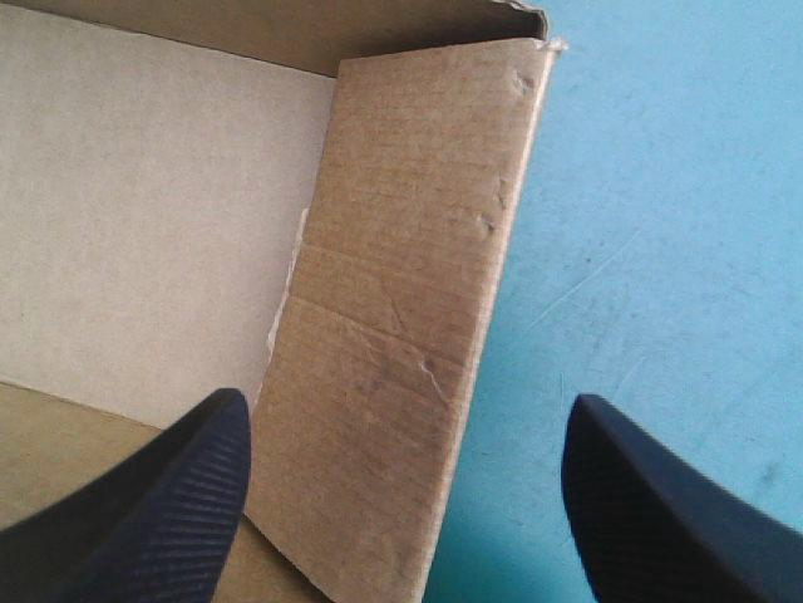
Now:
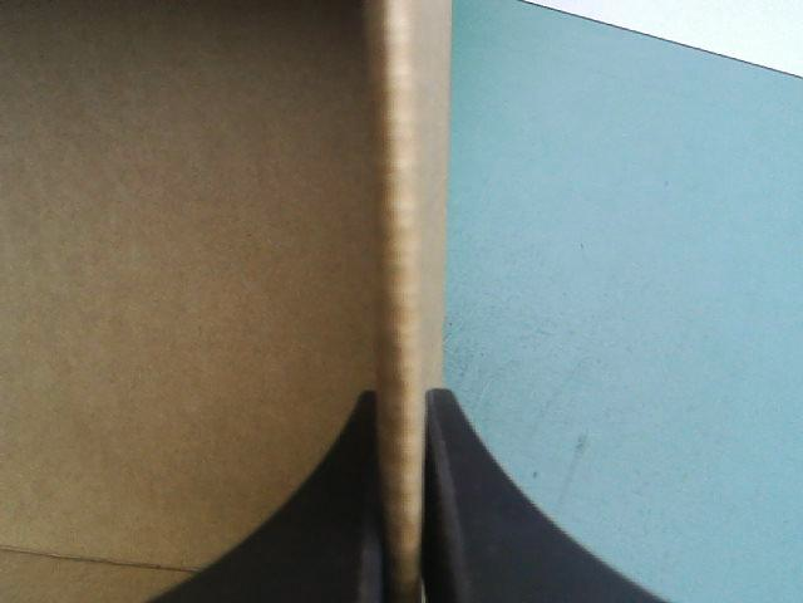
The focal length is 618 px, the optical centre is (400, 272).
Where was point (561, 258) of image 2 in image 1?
[797, 161]
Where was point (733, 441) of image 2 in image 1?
out of view
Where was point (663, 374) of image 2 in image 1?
out of view
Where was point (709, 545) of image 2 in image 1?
out of view
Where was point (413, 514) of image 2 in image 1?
moved
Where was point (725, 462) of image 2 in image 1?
out of view
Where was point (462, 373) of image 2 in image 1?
[593, 343]
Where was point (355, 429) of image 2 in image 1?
on the gripper
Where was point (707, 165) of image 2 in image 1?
out of view
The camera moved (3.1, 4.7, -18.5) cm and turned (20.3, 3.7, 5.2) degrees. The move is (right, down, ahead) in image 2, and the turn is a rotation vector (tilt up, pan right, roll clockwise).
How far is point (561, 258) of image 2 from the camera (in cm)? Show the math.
Match in image 1: (797, 161)
Lens distortion: small
Without the rotation = (797, 161) rotated by (-20.3, -3.7, -5.2) degrees = (738, 350)
Shift in x = 738 − 561 = 177 px
Pixels from centre = 738 − 400 = 338 px
Depth = (focal length × move right − pixels from centre × move ahead) ÷ shift = (618 × 3.1 − 338 × (-18.5)) ÷ 177 = (1915.8 − (-6253)) ÷ 177 = 8168.8 ÷ 177 = 46.2 cm
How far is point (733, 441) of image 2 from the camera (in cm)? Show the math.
Match in image 1: out of view, so can't triangulate
Estimated depth ≈ 41.8 cm
